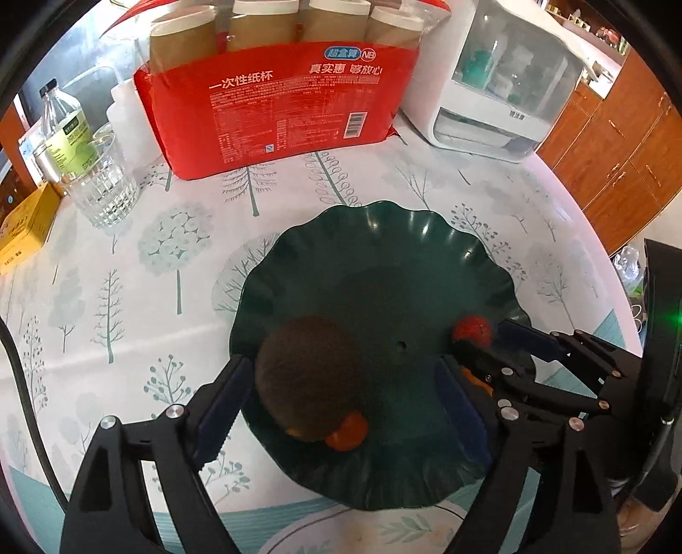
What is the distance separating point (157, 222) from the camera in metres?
0.218

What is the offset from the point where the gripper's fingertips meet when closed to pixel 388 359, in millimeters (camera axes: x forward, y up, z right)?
(54, -17, 36)

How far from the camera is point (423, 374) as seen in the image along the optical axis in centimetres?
18.2

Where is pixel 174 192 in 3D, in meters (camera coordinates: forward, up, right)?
(0.237, 0.108, -0.185)

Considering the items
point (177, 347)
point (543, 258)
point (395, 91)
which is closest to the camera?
point (177, 347)

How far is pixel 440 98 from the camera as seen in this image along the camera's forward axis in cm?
24.0

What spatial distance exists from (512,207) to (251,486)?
1.392ft

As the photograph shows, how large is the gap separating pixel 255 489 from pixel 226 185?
0.926 ft

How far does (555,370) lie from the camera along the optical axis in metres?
0.202

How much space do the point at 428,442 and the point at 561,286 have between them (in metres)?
0.267

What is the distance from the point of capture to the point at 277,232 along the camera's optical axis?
228 millimetres

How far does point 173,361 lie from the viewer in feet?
0.551

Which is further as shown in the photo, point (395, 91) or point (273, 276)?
point (395, 91)

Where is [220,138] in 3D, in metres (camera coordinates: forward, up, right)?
(0.206, 0.147, -0.117)

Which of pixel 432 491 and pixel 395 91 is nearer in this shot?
pixel 432 491

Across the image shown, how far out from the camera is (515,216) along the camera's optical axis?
28.8cm

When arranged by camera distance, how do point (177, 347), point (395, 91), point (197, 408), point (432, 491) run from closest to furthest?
point (197, 408) → point (432, 491) → point (177, 347) → point (395, 91)

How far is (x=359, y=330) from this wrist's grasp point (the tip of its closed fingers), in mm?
62

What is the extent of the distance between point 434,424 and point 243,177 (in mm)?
297

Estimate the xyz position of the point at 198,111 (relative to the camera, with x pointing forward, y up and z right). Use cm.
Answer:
(16.4, 15.4, -12.2)

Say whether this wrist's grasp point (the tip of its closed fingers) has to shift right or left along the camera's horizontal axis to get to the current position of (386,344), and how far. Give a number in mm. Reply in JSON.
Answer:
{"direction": "right", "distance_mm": 35}

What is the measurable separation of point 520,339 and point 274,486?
20.8cm

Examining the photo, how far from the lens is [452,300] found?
0.211 meters

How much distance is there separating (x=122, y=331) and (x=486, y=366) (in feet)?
0.909

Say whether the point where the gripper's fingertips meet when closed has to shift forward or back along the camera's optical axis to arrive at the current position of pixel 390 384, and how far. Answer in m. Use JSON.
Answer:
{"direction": "forward", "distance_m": 0.047}

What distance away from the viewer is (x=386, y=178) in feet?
0.909

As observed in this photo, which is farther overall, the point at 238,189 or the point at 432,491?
the point at 238,189
